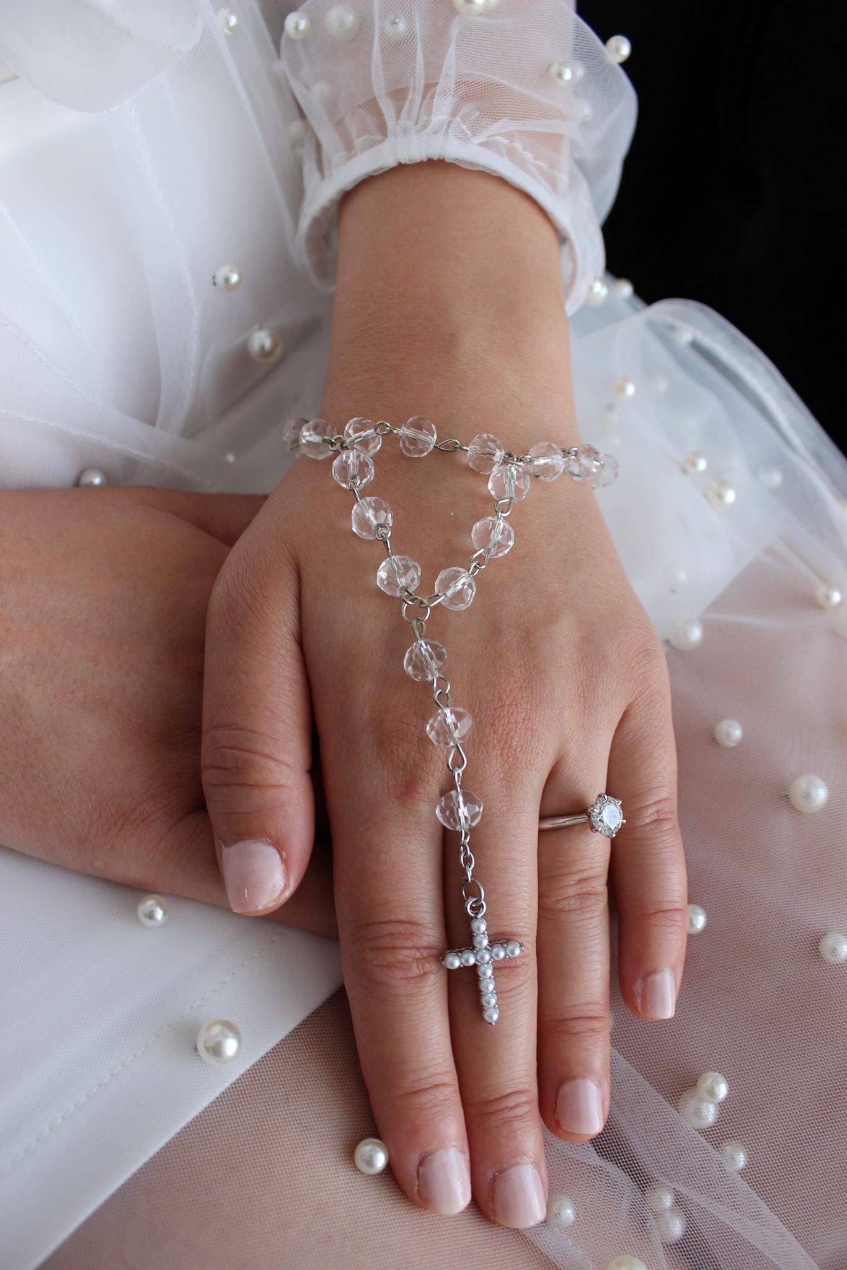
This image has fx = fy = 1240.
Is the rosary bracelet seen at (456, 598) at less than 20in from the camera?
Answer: yes
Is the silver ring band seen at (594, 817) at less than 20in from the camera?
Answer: yes
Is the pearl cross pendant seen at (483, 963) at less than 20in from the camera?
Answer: yes
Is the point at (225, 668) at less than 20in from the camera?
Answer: yes
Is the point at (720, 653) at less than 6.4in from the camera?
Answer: no
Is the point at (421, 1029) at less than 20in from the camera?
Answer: yes
